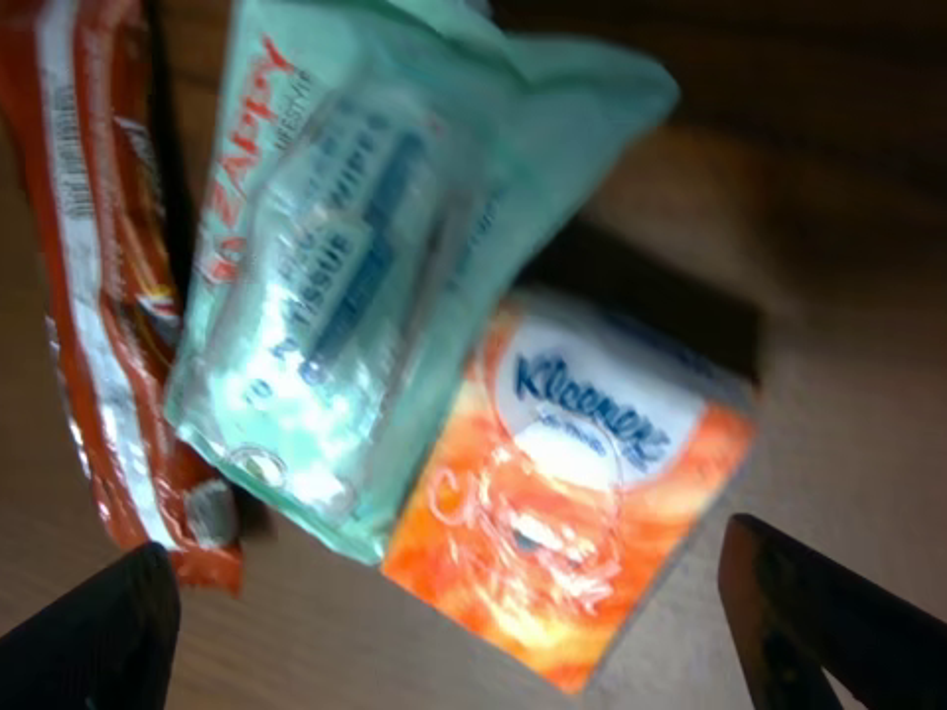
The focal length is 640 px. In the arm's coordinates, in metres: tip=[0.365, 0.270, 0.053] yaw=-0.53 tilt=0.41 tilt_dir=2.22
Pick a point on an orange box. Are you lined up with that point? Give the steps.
Orange box: at (586, 452)
Where the gripper would land: (494, 489)
Offset right in the picture ≈ 0.018 m
Offset up in the picture ≈ 0.011 m
Picture right, in the arm's axes = (cos(yaw), sin(yaw)) = (cos(-0.53), sin(-0.53)) = (0.863, -0.506)
Picture up, in the arm's axes = (-sin(yaw), cos(yaw)) = (0.506, 0.863)
Move = offset right × picture right + offset up × picture up = 0.018 × (0.863, -0.506) + 0.011 × (0.506, 0.863) = (0.021, 0.000) m
New position = tip + move = (0.365, 0.270) + (0.021, 0.000) = (0.386, 0.270) m
Length of the move = √(0.021² + 0.000²) = 0.021 m
Lined up (within 0.02 m)? 0.021 ≥ 0.02, so no
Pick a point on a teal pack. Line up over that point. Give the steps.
Teal pack: at (425, 131)
Where the gripper would land: (494, 489)
Offset right in the picture ≈ -0.010 m
Offset up in the picture ≈ 0.066 m
Picture right, in the arm's axes = (cos(yaw), sin(yaw)) = (cos(-0.53), sin(-0.53)) = (0.863, -0.506)
Picture up, in the arm's axes = (-sin(yaw), cos(yaw)) = (0.506, 0.863)
Move = offset right × picture right + offset up × picture up = -0.010 × (0.863, -0.506) + 0.066 × (0.506, 0.863) = (0.025, 0.062) m
New position = tip + move = (0.365, 0.270) + (0.025, 0.062) = (0.390, 0.332) m
Length of the move = √(0.025² + 0.062²) = 0.067 m
Lined up already (within 0.02 m)? 0.067 ≥ 0.02, so no
